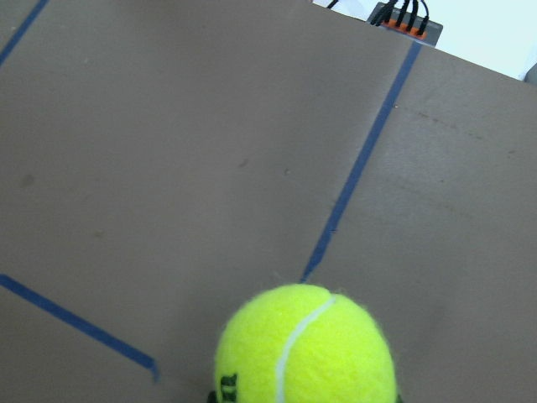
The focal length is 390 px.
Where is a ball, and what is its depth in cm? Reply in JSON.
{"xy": [300, 344], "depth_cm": 14.2}
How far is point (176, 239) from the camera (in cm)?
37.8
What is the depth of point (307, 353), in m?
0.140
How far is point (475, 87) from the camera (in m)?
0.398
